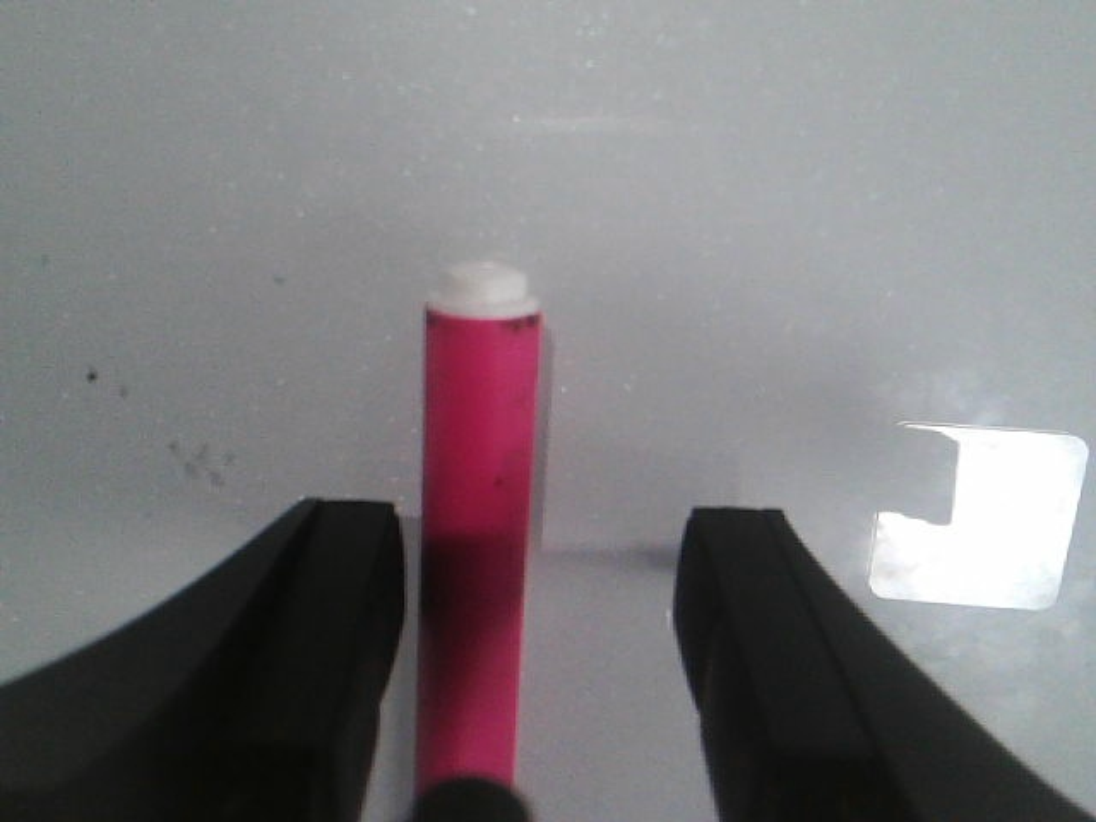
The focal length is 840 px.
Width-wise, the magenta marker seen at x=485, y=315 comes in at 0.6 inches.
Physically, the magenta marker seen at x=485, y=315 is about 3.0 inches in length.
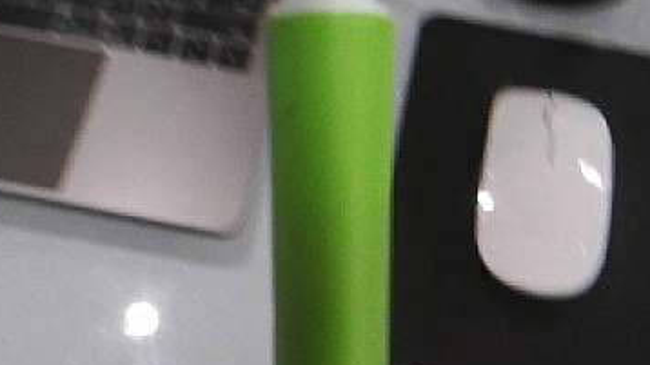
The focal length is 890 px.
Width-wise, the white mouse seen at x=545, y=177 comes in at 2.3 inches.
